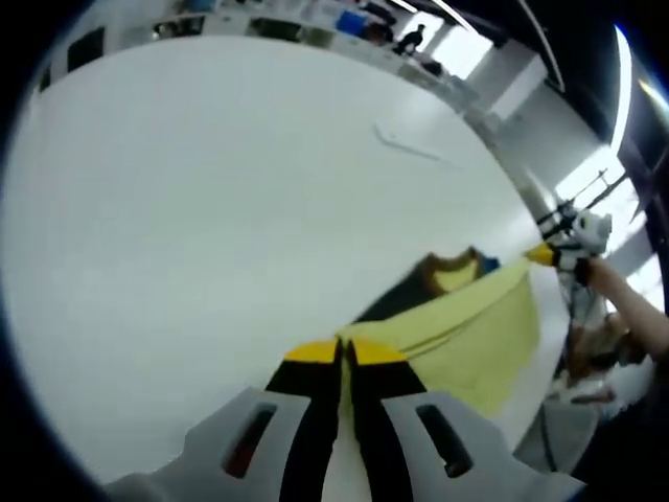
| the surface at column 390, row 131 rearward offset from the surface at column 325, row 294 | 19.5 centimeters |
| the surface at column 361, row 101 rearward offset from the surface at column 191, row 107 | 19.0 centimeters |
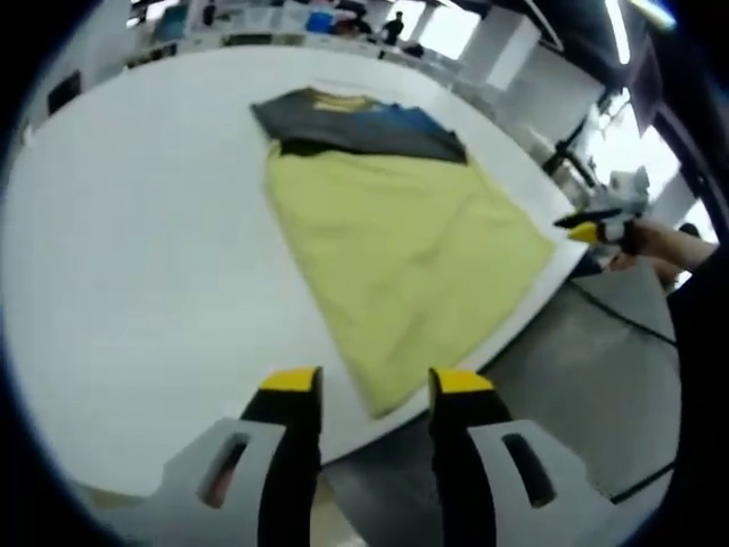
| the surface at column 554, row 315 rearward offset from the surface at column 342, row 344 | 9.7 centimeters |
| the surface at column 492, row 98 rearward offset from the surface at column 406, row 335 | 298.3 centimeters |
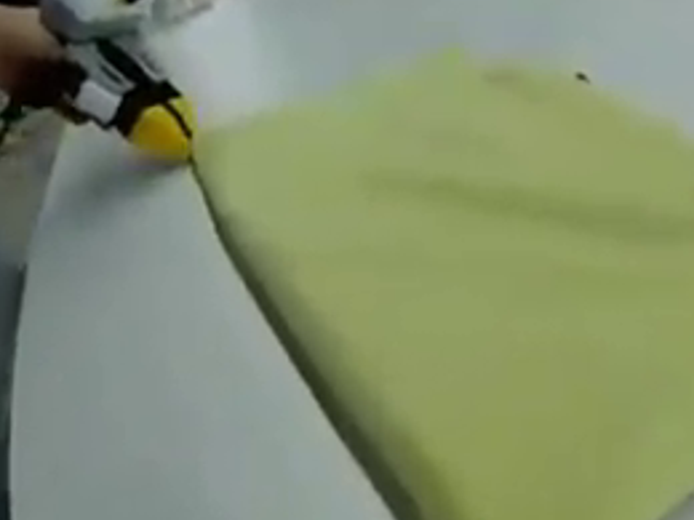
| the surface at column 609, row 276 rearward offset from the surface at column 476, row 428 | 2.8 centimeters |
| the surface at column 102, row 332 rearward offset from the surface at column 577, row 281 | 8.3 centimeters |
